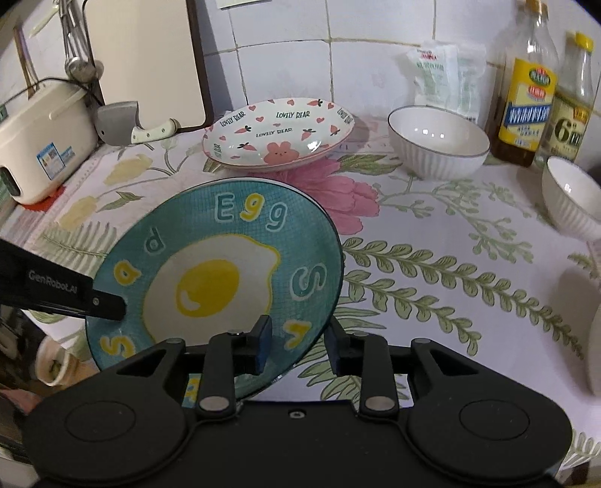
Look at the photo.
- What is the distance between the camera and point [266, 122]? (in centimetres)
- 39.2 cm.
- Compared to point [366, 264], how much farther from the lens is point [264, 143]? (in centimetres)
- 12.8 cm.
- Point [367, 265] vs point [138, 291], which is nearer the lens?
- Point [138, 291].
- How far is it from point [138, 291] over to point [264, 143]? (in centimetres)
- 25.9 cm.
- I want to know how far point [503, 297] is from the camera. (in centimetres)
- 18.9 cm.
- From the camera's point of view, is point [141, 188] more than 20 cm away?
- Yes.
